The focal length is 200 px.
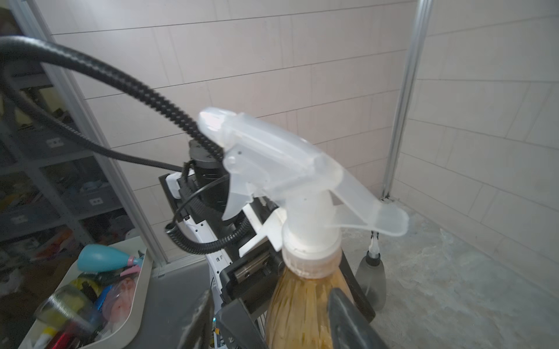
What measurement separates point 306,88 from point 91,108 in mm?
605

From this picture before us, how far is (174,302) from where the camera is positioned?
0.61 meters

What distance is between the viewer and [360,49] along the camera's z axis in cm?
64.5

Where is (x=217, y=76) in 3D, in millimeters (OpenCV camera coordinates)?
(-154, -289, 557)

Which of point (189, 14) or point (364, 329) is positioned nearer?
point (364, 329)

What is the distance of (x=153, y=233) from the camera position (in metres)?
0.69

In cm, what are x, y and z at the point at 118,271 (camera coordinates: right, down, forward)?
(-53.0, 27.9, 68.0)

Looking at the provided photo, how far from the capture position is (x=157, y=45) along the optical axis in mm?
491

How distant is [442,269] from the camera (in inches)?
23.42

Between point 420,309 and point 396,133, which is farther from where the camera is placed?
point 396,133

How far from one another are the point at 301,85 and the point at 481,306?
0.75 meters

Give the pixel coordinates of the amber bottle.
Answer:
[302, 308]

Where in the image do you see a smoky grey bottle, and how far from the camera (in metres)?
(371, 281), 0.496 metres

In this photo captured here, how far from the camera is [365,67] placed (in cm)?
67.7

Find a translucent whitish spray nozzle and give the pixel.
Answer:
(290,174)

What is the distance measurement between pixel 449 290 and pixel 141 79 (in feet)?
3.25

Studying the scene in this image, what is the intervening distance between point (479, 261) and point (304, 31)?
2.759 feet

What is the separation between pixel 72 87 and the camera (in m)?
0.47

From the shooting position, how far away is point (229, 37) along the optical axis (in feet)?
1.73

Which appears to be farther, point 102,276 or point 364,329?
point 102,276
